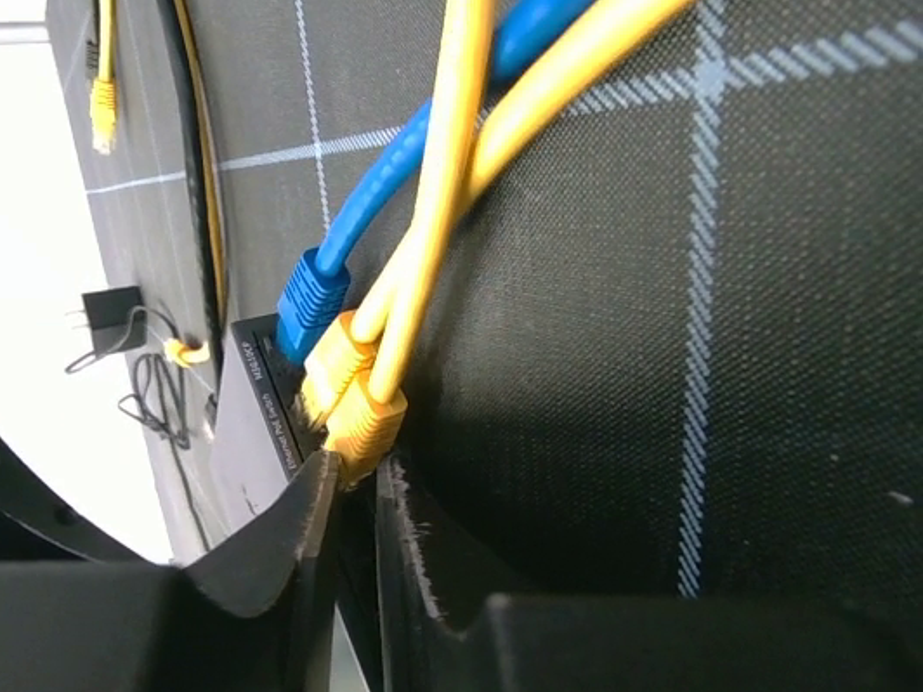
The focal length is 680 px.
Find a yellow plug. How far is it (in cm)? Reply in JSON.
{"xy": [363, 425], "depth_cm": 13.5}
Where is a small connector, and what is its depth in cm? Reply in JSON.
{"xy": [101, 108], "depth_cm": 38.4}
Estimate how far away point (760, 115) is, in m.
0.06
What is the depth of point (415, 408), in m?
0.14
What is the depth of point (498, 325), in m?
0.11
